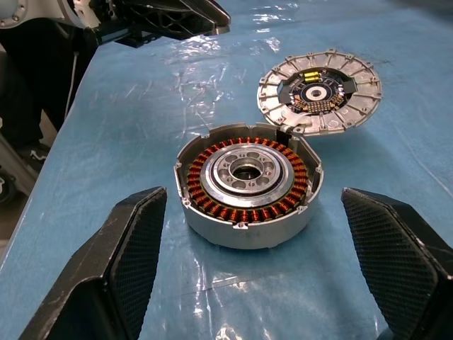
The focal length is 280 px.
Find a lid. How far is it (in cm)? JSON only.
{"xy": [326, 92], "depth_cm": 21.9}
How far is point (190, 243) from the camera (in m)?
0.18
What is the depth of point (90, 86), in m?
0.36
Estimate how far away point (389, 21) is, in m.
0.46
